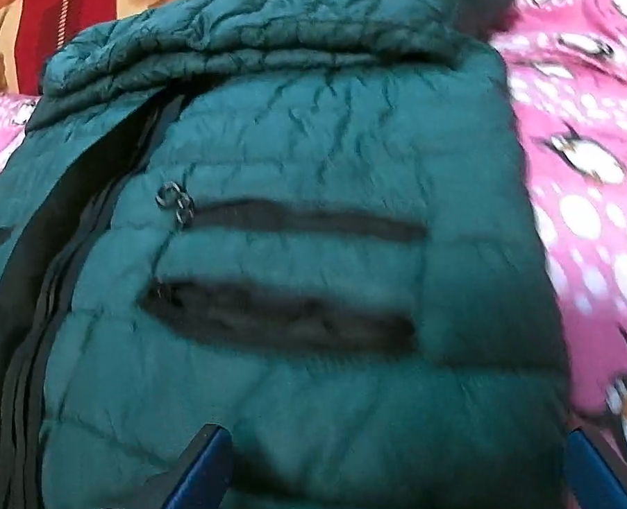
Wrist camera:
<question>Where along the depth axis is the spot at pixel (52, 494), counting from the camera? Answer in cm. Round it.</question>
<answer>13 cm</answer>
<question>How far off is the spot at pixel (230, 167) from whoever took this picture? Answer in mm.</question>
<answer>199 mm</answer>
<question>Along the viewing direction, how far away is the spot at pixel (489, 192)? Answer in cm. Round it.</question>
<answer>15 cm</answer>
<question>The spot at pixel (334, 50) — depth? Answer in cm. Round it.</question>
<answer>26 cm</answer>
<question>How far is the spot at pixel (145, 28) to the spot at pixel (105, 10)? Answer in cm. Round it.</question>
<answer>35 cm</answer>
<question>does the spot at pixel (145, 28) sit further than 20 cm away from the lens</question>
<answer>Yes</answer>
